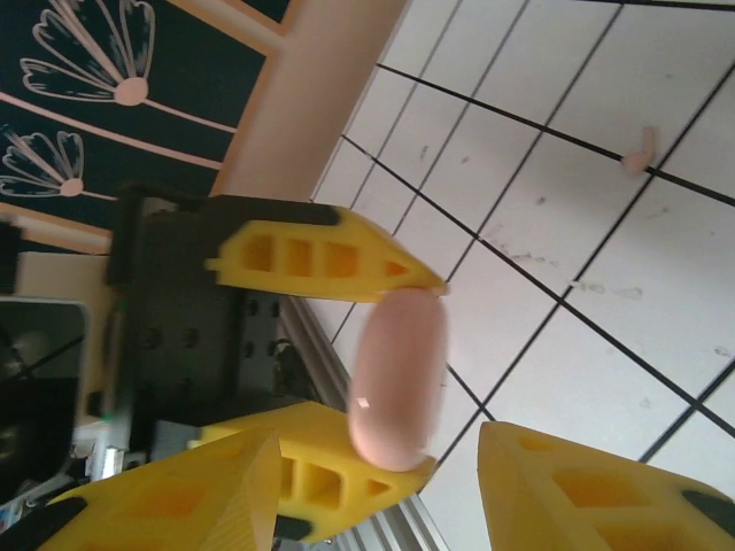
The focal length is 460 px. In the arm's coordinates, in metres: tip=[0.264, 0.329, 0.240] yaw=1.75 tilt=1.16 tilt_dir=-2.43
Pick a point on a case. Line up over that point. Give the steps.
Case: at (399, 378)
Where the gripper would land: (725, 470)
Gap right in the image ~ -0.001 m
Gap up in the image ~ 0.015 m
Image right, in the arm's axes = (cos(yaw), sin(yaw)) = (cos(1.75), sin(1.75)) = (-0.178, 0.984)
Image up, in the arm's axes = (-sin(yaw), cos(yaw)) = (-0.984, -0.178)
Move = gap right * image right + gap up * image up = -0.001 * (-0.178, 0.984) + 0.015 * (-0.984, -0.178) = (-0.015, -0.004) m
New position = tip + move = (0.264, 0.329) + (-0.015, -0.004) = (0.249, 0.325) m
Length of the move = sqrt((-0.015)**2 + (-0.004)**2) = 0.016 m
Lined up before the move (within 0.02 m)? 0.016 < 0.02, so yes
